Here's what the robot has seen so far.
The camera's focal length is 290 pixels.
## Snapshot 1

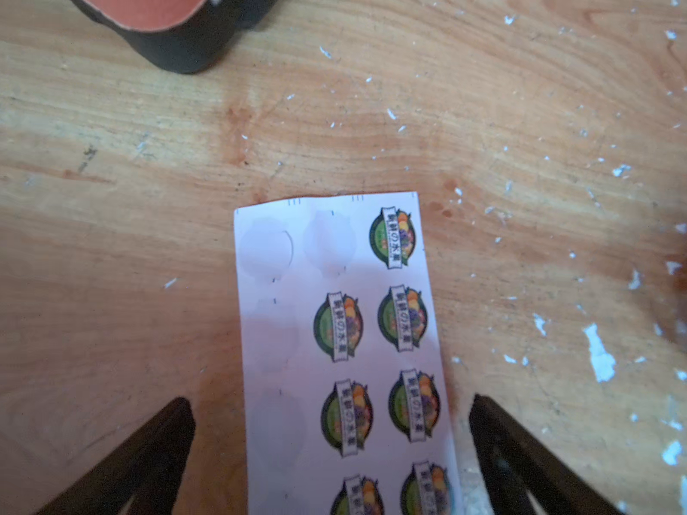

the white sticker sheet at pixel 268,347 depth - 4.2 inches
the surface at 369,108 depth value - 4.9 inches
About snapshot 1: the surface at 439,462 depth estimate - 4.2 inches
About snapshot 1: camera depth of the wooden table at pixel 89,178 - 4.2 inches
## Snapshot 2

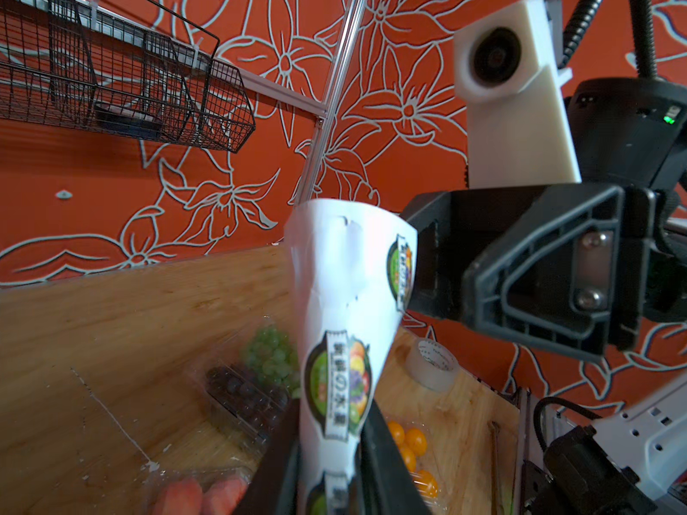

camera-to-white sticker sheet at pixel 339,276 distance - 2.9 inches
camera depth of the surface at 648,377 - 23.4 inches
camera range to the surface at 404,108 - 29.5 inches
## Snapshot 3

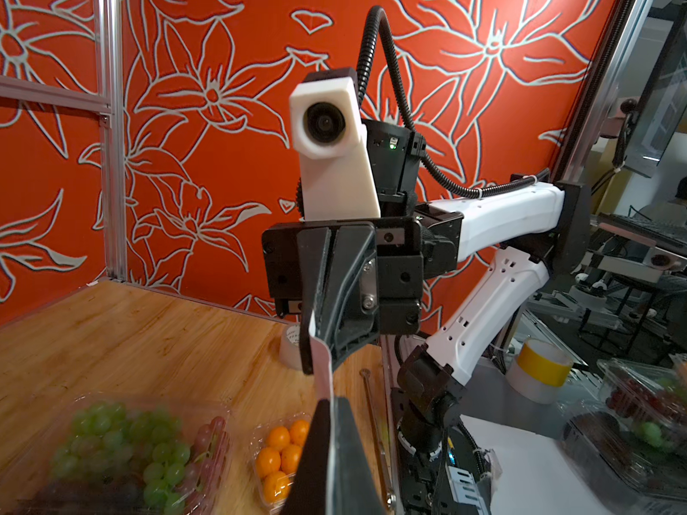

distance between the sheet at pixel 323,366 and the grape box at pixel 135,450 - 12.9 inches
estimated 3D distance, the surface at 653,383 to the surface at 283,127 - 31.8 inches
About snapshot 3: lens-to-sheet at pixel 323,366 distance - 4.4 inches
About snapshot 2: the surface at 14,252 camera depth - 16.3 inches
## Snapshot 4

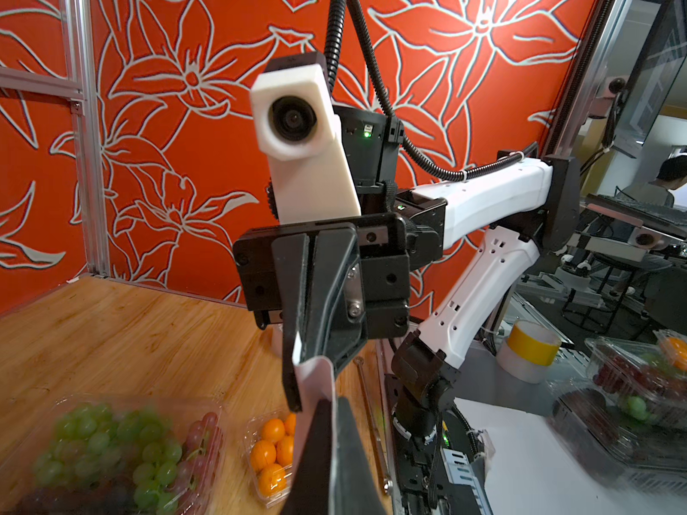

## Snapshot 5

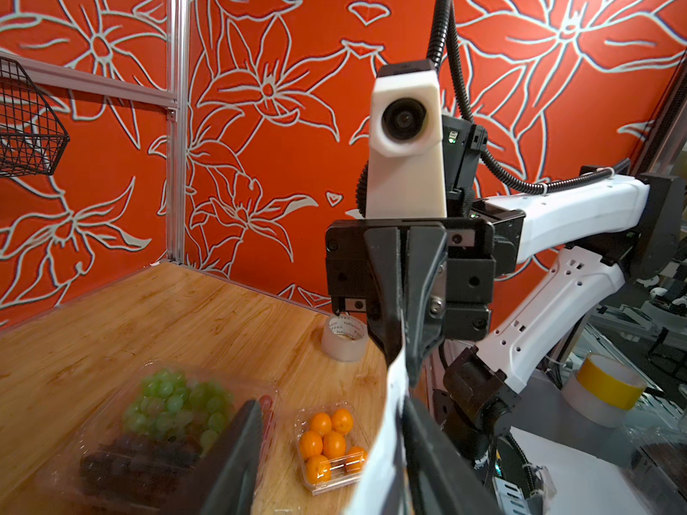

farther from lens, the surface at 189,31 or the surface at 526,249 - the surface at 189,31
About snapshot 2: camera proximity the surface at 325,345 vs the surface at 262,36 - the surface at 325,345
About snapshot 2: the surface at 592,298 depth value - 4.6 inches
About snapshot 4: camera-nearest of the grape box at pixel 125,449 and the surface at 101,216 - the grape box at pixel 125,449
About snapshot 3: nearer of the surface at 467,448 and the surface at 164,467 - the surface at 164,467
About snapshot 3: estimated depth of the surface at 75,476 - 10.8 inches
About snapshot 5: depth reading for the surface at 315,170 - 28.3 inches
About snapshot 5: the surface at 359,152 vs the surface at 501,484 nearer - the surface at 501,484
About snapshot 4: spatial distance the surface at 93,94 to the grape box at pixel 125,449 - 27.9 inches
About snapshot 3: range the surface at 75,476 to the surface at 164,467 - 3.1 inches
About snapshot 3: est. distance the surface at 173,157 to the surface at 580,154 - 36.2 inches
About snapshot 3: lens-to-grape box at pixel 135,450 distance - 11.9 inches
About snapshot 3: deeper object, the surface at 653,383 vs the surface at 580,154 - the surface at 580,154
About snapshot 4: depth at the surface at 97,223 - 27.4 inches
